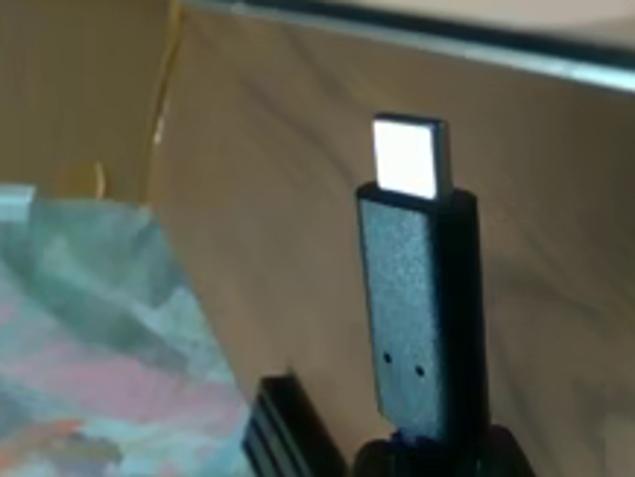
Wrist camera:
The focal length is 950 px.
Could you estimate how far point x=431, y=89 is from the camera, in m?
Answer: 0.500
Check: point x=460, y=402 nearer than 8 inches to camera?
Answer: Yes.
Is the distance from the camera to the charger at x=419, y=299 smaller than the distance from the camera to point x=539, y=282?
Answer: Yes.
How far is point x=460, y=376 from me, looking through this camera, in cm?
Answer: 9.0
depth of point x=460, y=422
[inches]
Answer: 3.6
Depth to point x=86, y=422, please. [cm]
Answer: 108.7
